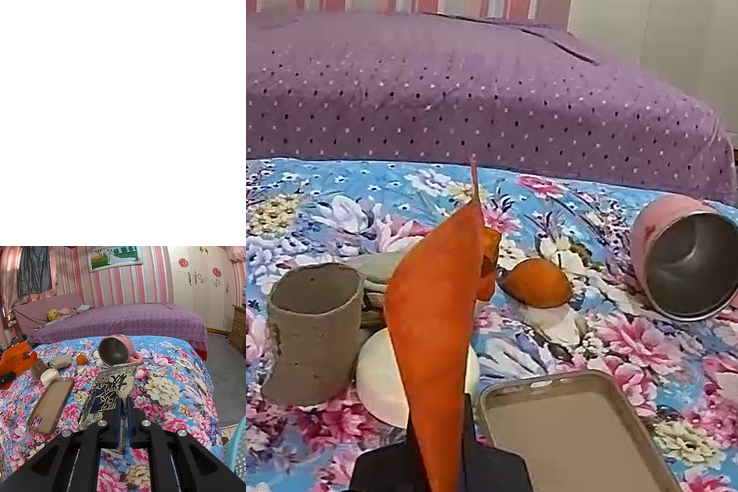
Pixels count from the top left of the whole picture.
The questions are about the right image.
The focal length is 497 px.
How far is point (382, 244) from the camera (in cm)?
33.7
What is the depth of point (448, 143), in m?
0.937
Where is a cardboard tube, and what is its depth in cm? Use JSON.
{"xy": [312, 341], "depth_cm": 20.5}
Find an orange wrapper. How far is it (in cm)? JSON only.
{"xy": [440, 333], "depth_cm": 8.9}
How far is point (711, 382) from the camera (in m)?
0.257
